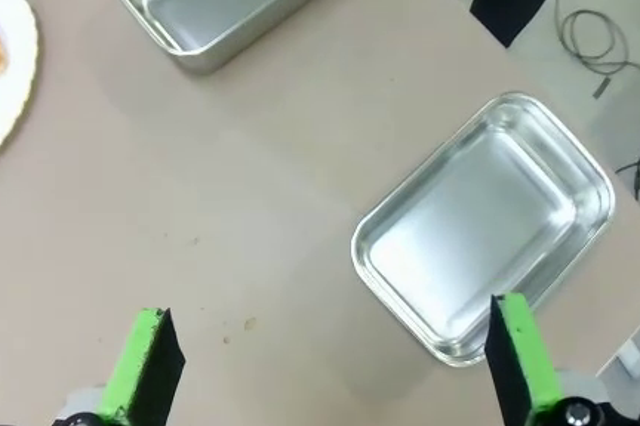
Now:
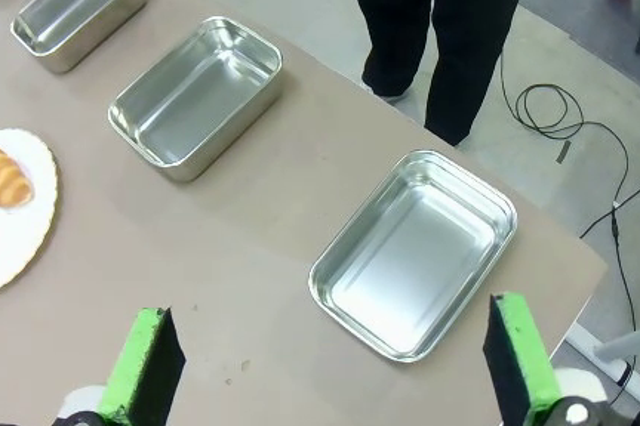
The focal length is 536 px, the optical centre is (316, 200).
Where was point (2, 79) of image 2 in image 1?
out of view
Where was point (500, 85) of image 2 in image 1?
[554, 2]
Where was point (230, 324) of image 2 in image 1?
[237, 269]
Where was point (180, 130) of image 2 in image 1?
[202, 6]
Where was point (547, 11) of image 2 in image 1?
out of view
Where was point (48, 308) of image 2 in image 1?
[12, 214]
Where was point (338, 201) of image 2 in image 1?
[395, 131]
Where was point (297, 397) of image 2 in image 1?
[308, 372]
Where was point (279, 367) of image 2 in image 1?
[292, 332]
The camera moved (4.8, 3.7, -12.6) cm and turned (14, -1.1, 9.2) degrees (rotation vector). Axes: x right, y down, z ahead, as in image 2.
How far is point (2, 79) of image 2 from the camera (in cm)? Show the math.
In image 1: out of view, so can't triangulate
Depth by eye ≈ 68.0 cm
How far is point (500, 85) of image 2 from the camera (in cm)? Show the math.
In image 1: (554, 2)
Lens distortion: too large to triangulate
Depth by eye ≈ 164.9 cm
